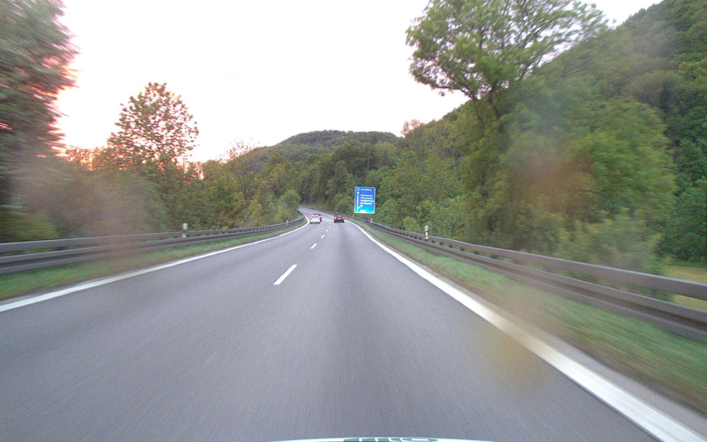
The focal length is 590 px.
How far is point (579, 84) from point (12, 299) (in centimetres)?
2926

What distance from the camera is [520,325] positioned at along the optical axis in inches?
345

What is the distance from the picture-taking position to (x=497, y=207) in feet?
112

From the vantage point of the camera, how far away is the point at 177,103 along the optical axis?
45900 millimetres

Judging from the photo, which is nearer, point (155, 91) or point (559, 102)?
point (559, 102)

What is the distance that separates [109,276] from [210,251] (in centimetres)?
1193

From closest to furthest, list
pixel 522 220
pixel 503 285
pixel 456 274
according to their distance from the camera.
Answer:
pixel 503 285, pixel 456 274, pixel 522 220

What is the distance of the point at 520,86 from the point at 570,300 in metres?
25.2

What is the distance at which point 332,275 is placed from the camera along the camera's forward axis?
16.1 m

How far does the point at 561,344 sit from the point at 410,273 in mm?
9908

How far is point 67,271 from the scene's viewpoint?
13.5m

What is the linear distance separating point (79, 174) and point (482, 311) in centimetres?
1804

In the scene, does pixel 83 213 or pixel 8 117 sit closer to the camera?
pixel 8 117

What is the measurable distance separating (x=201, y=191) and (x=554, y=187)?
27578mm

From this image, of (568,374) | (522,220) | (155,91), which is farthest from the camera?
(155,91)

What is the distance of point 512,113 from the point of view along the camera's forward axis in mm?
31920

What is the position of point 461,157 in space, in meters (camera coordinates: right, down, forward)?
(6.24, -3.48, 36.09)

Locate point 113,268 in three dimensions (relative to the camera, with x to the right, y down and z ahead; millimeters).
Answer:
(-6625, 1316, 16045)

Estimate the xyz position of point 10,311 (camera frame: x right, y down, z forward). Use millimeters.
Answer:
(-5462, 1407, 9303)

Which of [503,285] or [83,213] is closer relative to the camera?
[503,285]

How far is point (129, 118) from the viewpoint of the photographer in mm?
43231

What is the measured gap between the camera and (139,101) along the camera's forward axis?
154 ft

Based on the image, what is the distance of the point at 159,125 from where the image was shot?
46.7 metres
